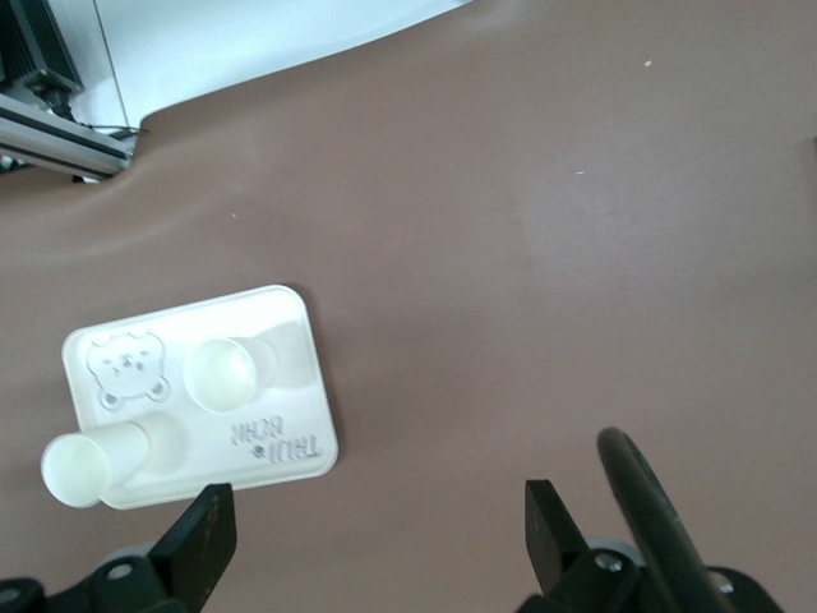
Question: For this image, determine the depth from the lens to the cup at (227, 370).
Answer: about 57.4 centimeters

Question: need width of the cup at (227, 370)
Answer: about 9.7 centimeters

